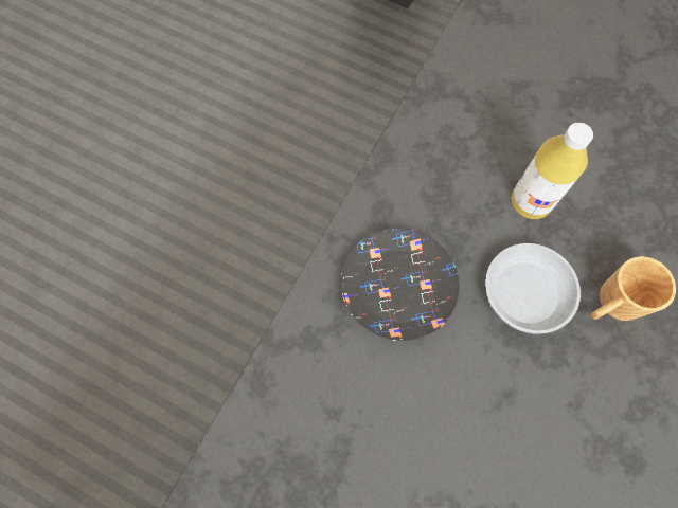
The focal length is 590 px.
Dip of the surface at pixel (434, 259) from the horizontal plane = 24°
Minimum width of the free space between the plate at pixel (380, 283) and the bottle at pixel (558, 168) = 0.131 m
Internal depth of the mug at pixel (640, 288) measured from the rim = 0.066 m
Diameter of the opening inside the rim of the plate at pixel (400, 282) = 0.160 m
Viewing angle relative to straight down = 21°
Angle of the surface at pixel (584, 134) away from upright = 90°
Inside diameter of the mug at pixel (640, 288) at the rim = 0.066 m
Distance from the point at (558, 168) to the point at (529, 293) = 0.181 m
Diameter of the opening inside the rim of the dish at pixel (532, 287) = 0.119 m
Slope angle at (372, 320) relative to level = 24°
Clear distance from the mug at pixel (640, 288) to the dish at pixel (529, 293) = 0.018 m
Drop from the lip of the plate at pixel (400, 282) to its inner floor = 0.015 m
